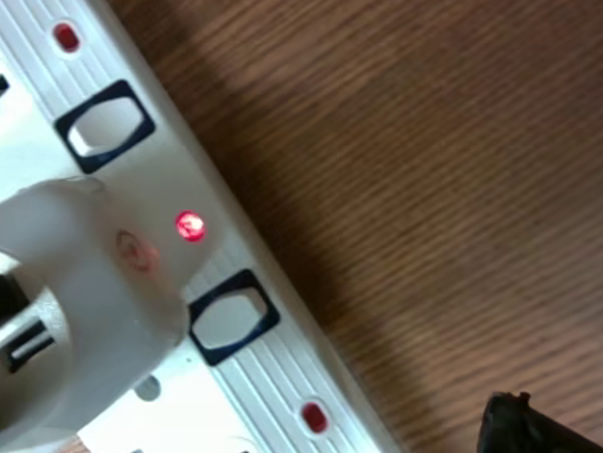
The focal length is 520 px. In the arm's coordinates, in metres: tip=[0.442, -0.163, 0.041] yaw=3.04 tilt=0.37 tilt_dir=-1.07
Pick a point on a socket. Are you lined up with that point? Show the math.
Socket: at (277, 381)
Where the gripper would land: (257, 362)
Offset right in the image: about 0.004 m
Offset up in the image: about -0.005 m
Image right, in the arm's axes = (cos(yaw), sin(yaw)) = (cos(3.04), sin(3.04)) = (-0.995, 0.101)
Image up, in the arm's axes = (-sin(yaw), cos(yaw)) = (-0.101, -0.995)
Move = offset right * image right + offset up * image up = 0.004 * (-0.995, 0.101) + (-0.005) * (-0.101, -0.995) = (-0.003, 0.005) m
Goal = tip + move = (0.442, -0.163) + (-0.003, 0.005) = (0.439, -0.158) m
Length of the move = sqrt((-0.003)^2 + 0.005^2) = 0.006 m
Lined up (within 0.02 m)? 0.006 < 0.02, so yes
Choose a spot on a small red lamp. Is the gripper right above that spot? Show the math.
Small red lamp: at (191, 226)
Where the gripper would land: (257, 362)
Offset right in the image: about -0.016 m
Offset up in the image: about 0.032 m
Image right, in the arm's axes = (cos(yaw), sin(yaw)) = (cos(3.04), sin(3.04)) = (-0.995, 0.101)
Image up, in the arm's axes = (-sin(yaw), cos(yaw)) = (-0.101, -0.995)
Move = offset right * image right + offset up * image up = -0.016 * (-0.995, 0.101) + 0.032 * (-0.101, -0.995) = (0.013, -0.033) m
Goal = tip + move = (0.442, -0.163) + (0.013, -0.033) = (0.455, -0.196) m
Length of the move = sqrt(0.013^2 + (-0.033)^2) = 0.035 m
Lined up (within 0.02 m)? 0.035 >= 0.02, so no
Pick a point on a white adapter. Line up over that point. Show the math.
White adapter: at (69, 284)
Where the gripper would land: (257, 362)
Offset right in the image: about -0.028 m
Offset up in the image: about 0.025 m
Image right, in the arm's axes = (cos(yaw), sin(yaw)) = (cos(3.04), sin(3.04)) = (-0.995, 0.101)
Image up, in the arm's axes = (-sin(yaw), cos(yaw)) = (-0.101, -0.995)
Move = offset right * image right + offset up * image up = -0.028 * (-0.995, 0.101) + 0.025 * (-0.101, -0.995) = (0.025, -0.028) m
Goal = tip + move = (0.442, -0.163) + (0.025, -0.028) = (0.467, -0.191) m
Length of the move = sqrt(0.025^2 + (-0.028)^2) = 0.038 m
Already lined up (within 0.02 m)? 0.038 >= 0.02, so no
